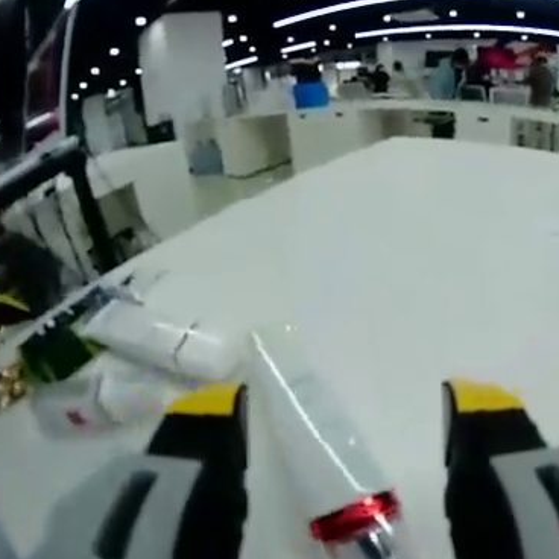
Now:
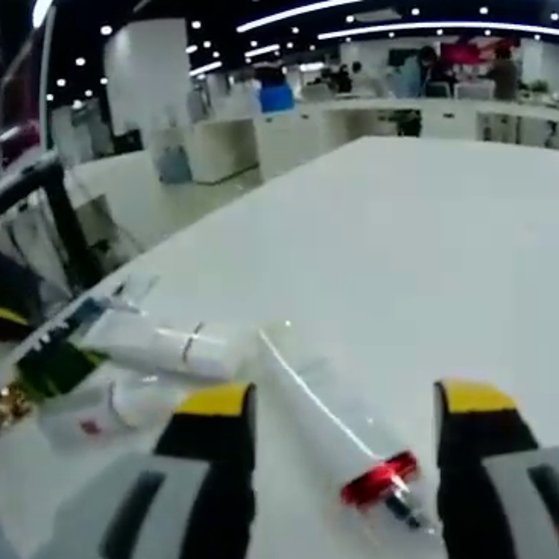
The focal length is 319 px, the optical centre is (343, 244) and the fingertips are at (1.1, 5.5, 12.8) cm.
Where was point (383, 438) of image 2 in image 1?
[363, 463]
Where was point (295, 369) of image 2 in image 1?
[285, 379]
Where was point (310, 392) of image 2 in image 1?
[298, 405]
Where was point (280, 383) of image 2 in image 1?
[268, 392]
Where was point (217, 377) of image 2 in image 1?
[207, 378]
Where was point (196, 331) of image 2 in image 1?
[192, 328]
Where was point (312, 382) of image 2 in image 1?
[300, 394]
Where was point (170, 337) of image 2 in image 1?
[167, 332]
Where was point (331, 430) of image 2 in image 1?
[313, 450]
